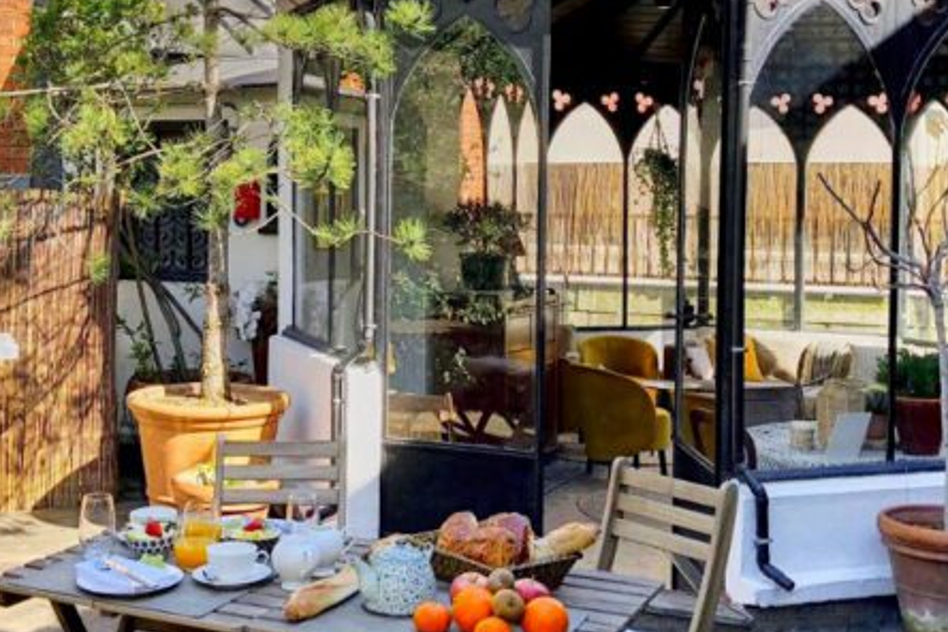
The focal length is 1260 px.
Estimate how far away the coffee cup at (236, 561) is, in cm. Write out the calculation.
Edge pixels: (204, 567), (268, 567)
Real span ~ 15.9 cm
Apparent span = 268 - 204 = 64 px
Depth = focal length * real span / apparent span = 1260 * 15.9 / 64 = 313.0 cm
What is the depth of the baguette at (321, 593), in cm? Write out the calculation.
Edge pixels: (282, 612), (359, 578)
Real span ~ 19.6 cm
Apparent span = sqrt((359 - 282)**2 + (612 - 578)**2) = 84 px
Depth = focal length * real span / apparent span = 1260 * 19.6 / 84 = 294.0 cm
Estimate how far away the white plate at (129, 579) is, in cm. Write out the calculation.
Edge pixels: (74, 572), (182, 582)
Real span ~ 25.9 cm
Apparent span = sqrt((182 - 74)**2 + (582 - 572)**2) = 108 px
Depth = focal length * real span / apparent span = 1260 * 25.9 / 108 = 302.2 cm
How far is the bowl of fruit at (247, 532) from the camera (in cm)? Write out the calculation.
Edge pixels: (220, 526), (280, 534)
Real span ~ 16.6 cm
Apparent span = sqrt((280 - 220)**2 + (534 - 526)**2) = 61 px
Depth = focal length * real span / apparent span = 1260 * 16.6 / 61 = 342.9 cm
